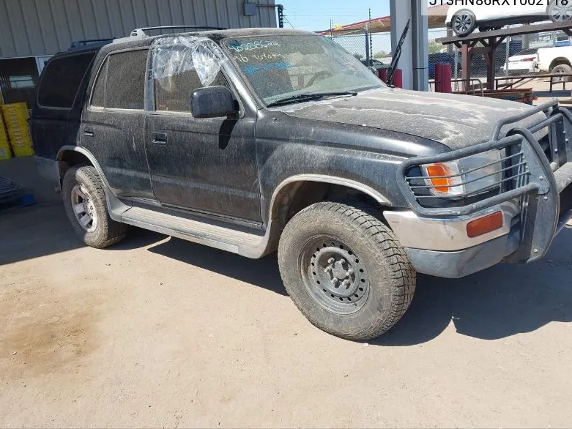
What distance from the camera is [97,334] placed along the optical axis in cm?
373

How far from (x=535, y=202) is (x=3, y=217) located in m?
6.64

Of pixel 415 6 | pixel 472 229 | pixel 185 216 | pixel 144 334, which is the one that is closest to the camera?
pixel 472 229

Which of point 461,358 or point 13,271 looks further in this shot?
point 13,271

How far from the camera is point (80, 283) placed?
4636mm

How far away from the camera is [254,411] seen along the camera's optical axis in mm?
2812

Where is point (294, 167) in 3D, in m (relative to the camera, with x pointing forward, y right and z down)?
(3.31, 0.06, -0.31)

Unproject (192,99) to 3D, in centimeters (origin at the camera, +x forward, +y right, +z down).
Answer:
(346, -64, -78)

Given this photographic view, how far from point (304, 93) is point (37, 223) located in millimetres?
4445

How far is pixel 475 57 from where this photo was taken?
93.6 feet

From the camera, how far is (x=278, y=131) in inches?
134

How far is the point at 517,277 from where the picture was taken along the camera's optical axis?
407 cm

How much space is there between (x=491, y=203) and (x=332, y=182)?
916mm

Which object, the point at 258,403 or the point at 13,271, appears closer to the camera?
the point at 258,403

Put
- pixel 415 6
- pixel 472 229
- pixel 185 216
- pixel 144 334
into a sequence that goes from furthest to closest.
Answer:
pixel 415 6 → pixel 185 216 → pixel 144 334 → pixel 472 229

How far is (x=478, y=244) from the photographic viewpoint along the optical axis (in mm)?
2842

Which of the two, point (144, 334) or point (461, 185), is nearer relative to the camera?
point (461, 185)

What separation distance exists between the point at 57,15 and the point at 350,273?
11.0m

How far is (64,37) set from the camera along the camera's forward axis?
1163 cm

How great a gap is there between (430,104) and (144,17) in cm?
1067

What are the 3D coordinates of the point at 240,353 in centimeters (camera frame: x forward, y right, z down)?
(337, -30, 91)

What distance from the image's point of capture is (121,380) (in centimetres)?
318

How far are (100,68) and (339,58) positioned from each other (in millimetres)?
2295
